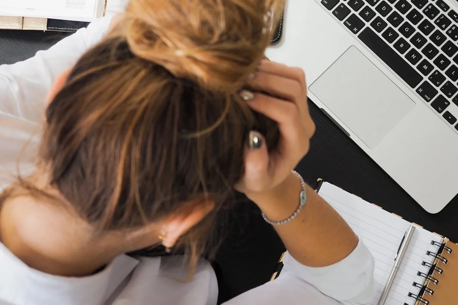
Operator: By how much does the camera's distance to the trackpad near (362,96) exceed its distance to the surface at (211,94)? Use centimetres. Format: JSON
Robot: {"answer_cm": 29.8}
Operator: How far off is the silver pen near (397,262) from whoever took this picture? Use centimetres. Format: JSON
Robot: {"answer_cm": 59.2}
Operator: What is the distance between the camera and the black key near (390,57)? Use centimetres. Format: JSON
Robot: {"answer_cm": 64.3}
